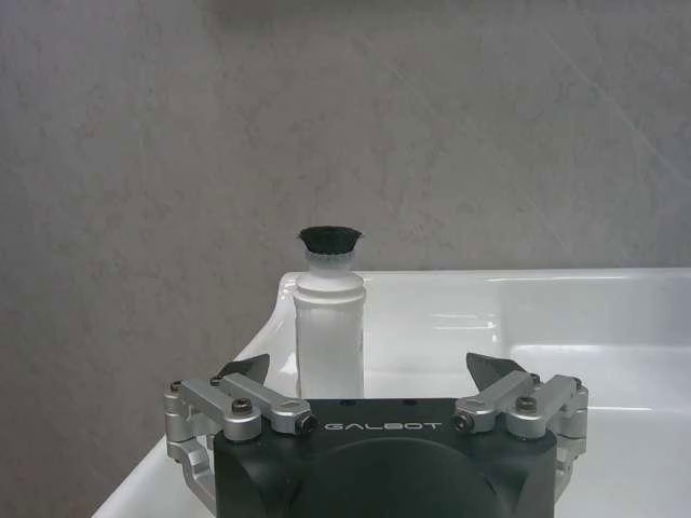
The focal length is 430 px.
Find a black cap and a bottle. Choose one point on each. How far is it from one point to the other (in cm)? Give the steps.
Black cap: at (322, 240), depth ≈ 21.9 cm
Bottle: at (329, 291), depth ≈ 21.7 cm
Offset across the image ≈ 2.7 cm
Depth offset = 21.9 − 21.7 = 0.2 cm
Distance = √(offset across the image² + depth offset²) = √(2.7² + 0.2²) = 2.7 cm
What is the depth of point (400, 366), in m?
0.374
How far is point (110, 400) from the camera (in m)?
0.545
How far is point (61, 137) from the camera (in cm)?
46.1
